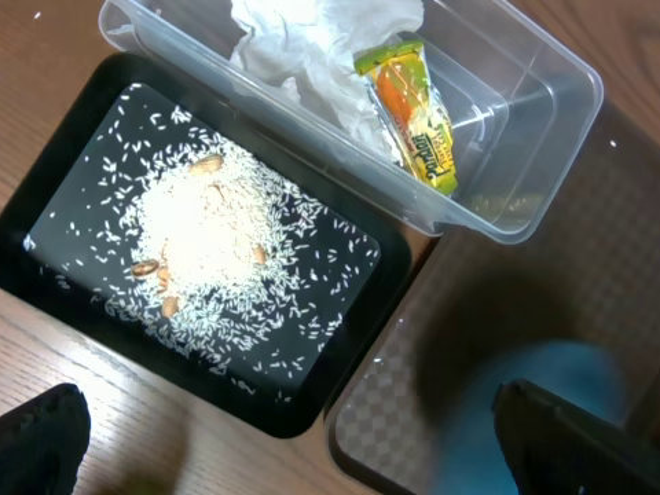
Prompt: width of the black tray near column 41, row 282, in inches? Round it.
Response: 8 in

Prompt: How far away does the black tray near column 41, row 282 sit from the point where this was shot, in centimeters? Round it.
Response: 34 cm

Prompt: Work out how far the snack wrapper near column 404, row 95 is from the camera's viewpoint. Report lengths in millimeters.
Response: 339 mm

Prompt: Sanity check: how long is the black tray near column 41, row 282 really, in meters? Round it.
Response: 0.30 m

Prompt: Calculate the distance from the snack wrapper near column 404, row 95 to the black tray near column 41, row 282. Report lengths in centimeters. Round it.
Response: 31 cm

